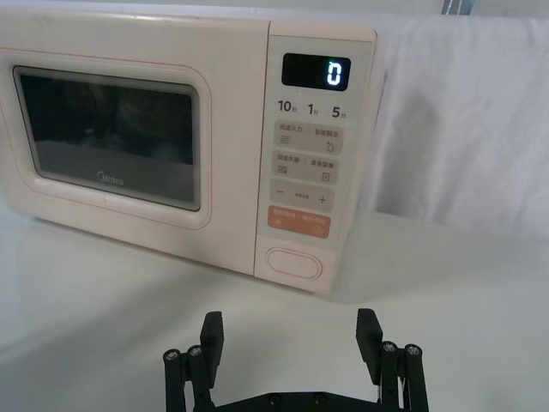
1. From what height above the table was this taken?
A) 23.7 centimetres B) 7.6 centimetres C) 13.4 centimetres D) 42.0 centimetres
A
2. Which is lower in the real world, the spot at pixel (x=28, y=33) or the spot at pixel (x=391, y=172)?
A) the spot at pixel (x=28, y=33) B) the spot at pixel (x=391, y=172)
B
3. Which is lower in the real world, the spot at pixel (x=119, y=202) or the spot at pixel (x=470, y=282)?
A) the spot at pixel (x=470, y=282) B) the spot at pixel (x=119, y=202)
A
